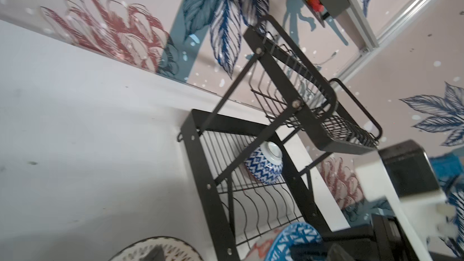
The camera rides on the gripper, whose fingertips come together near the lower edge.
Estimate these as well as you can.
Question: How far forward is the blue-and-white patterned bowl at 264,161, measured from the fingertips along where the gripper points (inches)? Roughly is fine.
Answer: 12

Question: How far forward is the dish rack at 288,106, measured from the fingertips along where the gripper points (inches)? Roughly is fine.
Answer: 6

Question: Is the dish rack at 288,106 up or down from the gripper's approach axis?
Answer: up

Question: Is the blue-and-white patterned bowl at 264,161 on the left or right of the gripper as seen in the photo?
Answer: right

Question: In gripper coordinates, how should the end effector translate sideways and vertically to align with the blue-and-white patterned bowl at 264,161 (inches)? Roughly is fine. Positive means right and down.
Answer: 2, 6

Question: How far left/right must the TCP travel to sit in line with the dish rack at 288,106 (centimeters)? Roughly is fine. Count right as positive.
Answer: 5

